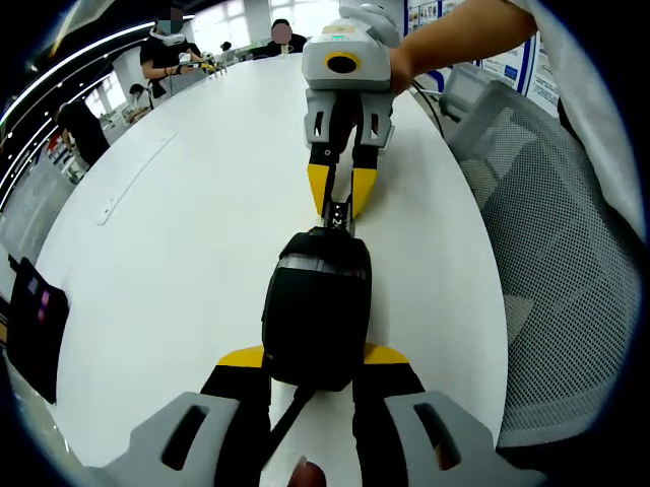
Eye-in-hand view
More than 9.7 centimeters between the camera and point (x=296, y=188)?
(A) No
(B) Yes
B
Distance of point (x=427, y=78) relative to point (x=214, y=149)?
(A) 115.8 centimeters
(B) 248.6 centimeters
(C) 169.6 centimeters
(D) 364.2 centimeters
D
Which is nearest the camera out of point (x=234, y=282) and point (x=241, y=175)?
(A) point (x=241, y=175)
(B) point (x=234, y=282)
B
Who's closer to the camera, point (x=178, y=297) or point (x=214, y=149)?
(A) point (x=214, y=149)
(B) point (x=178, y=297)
B
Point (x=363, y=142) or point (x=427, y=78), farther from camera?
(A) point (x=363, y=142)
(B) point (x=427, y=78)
B
